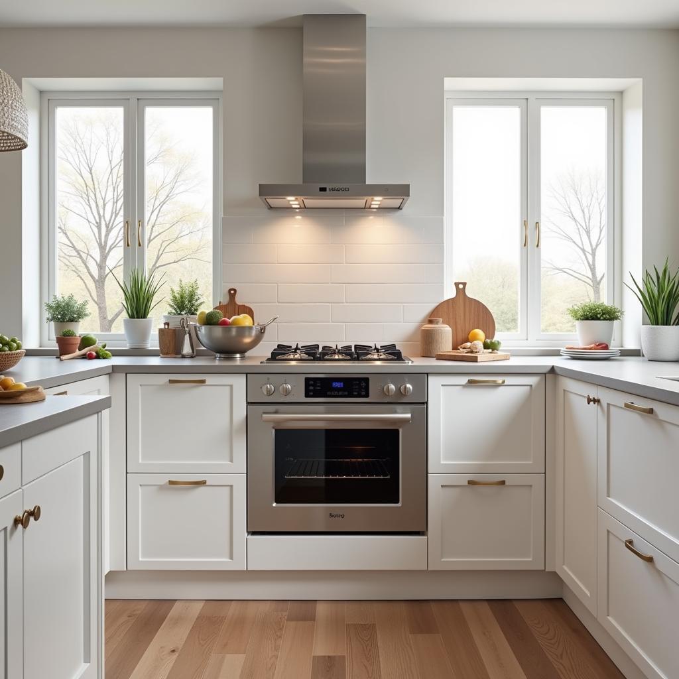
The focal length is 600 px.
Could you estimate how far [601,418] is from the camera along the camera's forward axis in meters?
2.05

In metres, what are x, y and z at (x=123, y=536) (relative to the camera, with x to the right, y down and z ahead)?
(-0.90, 0.82, 2.50)

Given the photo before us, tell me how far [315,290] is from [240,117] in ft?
3.17

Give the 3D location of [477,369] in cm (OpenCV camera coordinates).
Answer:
(57, 12, 248)

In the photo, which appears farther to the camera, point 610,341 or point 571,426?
point 610,341

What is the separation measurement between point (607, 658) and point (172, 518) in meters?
1.71

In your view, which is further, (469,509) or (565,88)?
(565,88)

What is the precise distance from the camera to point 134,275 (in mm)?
3195

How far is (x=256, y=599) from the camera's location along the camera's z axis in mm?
2557

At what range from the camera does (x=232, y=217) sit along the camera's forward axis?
308cm

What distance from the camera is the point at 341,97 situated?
9.59 ft

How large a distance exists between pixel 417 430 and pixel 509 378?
439mm

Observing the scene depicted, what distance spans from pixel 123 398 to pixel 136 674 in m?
1.04

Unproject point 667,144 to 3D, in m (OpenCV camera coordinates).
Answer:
(1.67, -1.00, 3.07)

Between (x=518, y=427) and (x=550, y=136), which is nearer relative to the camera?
(x=518, y=427)

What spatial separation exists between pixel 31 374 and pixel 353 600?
5.14ft

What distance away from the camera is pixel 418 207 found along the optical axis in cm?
310

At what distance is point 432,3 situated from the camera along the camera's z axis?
2818 mm

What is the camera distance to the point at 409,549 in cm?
250

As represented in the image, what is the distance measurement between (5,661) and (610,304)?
3122 mm

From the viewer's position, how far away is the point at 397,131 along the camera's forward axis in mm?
3086
